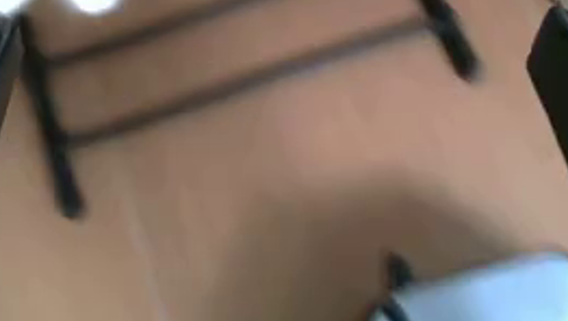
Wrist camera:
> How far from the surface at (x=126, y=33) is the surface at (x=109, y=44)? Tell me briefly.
Straight line: 0.04 meters.
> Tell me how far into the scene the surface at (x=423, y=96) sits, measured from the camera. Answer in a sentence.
The camera is 1.32 meters from the surface at (x=423, y=96).
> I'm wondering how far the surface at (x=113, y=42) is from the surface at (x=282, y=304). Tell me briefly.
Looks like 0.56 meters.
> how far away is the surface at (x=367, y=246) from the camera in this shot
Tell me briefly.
Close to 1.23 meters.
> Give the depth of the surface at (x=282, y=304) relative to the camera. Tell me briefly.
1.19 meters.
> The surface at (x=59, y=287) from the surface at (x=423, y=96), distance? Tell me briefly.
approx 0.71 meters
